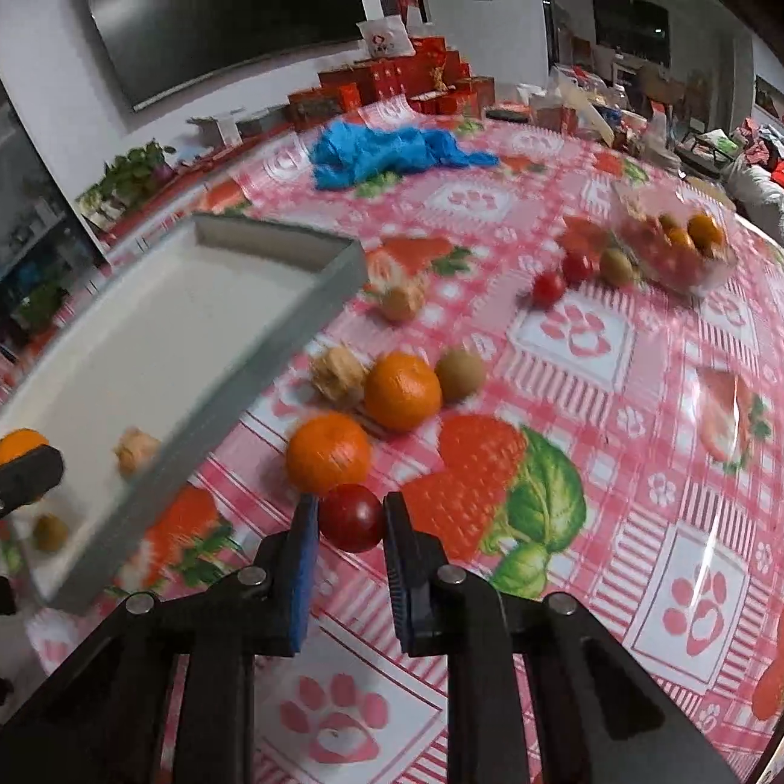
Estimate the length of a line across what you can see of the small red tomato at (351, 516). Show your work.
Actual size ≈ 2.2 cm
Endpoints: (351, 483), (351, 552)
Apparent size = 552 - 483 = 69 px
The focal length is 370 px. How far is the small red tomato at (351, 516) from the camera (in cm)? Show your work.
Depth = focal length · actual size / apparent size = 370 · 2.2 / 69 = 11.8 cm
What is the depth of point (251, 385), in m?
0.20
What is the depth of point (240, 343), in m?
0.24
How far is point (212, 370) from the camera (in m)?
0.23
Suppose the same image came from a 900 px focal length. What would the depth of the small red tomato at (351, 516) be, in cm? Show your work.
Depth = focal length · actual size / apparent size = 900 · 2.2 / 69 = 28.7 cm
